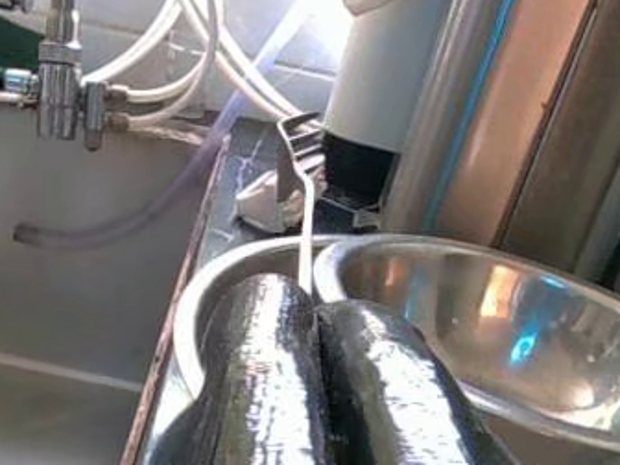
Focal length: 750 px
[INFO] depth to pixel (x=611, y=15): 31.9 centimeters
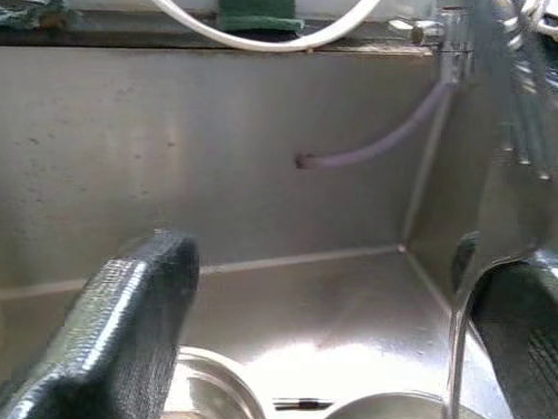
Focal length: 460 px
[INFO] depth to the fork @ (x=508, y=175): 7.8 centimeters
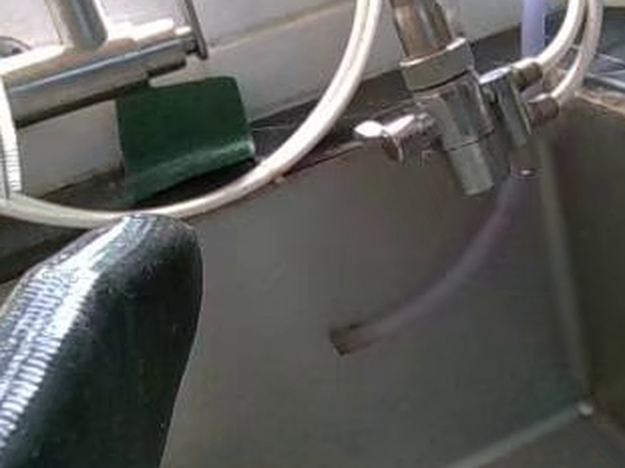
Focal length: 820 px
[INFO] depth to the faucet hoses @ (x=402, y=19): 26.1 centimeters
